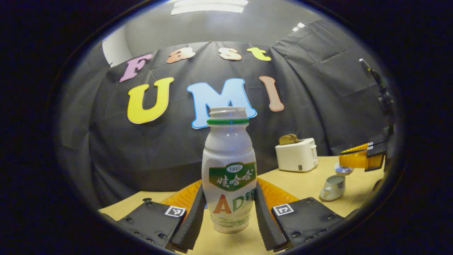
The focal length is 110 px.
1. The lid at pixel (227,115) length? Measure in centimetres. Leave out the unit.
3.2
